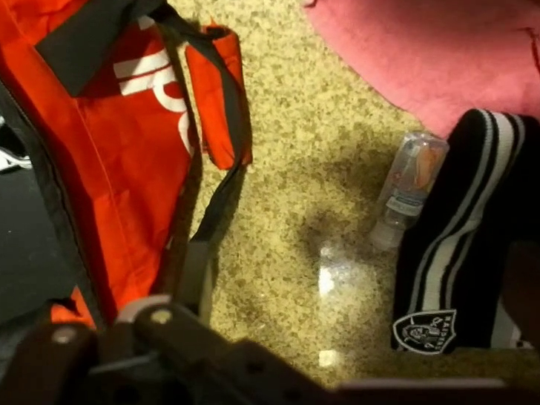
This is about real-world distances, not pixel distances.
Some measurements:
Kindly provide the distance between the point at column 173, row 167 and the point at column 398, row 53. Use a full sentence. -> A string stretched from the point at column 173, row 167 to the point at column 398, row 53 would measure 7.3 inches.
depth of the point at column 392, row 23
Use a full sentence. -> The point at column 392, row 23 sits 15.5 inches from the camera.
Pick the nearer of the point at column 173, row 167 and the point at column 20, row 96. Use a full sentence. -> Of the point at column 173, row 167 and the point at column 20, row 96, the lower depth value goes to the point at column 20, row 96.
